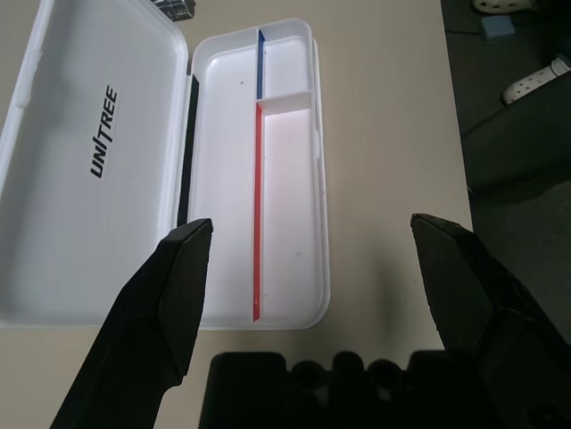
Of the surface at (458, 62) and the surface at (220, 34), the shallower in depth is the surface at (220, 34).
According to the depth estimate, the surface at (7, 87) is 11.8 inches from the camera.
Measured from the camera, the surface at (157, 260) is 3.6 inches away.
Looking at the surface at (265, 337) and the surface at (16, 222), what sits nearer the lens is the surface at (16, 222).
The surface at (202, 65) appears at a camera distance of 9.8 inches.
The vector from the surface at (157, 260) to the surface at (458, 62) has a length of 46.3 inches.
